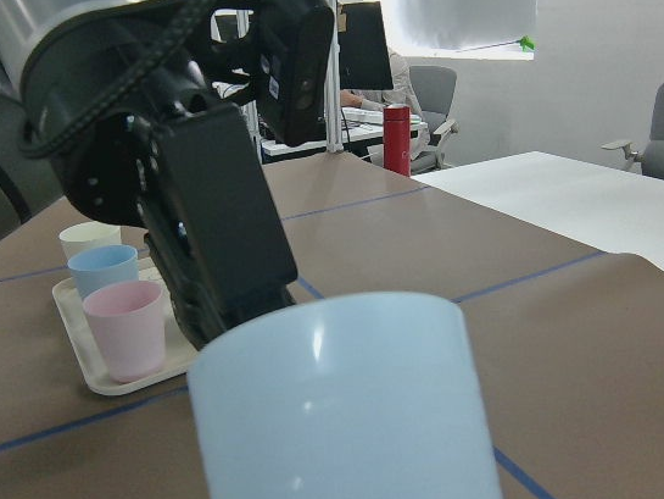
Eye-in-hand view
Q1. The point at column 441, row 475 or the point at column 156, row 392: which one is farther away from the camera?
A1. point at column 156, row 392

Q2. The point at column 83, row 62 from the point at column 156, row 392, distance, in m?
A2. 0.396

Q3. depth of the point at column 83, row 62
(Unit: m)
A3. 0.226

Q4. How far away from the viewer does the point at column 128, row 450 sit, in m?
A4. 0.479

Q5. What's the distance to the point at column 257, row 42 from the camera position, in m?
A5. 0.279

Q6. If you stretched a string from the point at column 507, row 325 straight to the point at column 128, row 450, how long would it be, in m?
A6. 0.408

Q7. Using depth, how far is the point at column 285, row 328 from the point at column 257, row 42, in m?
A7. 0.189

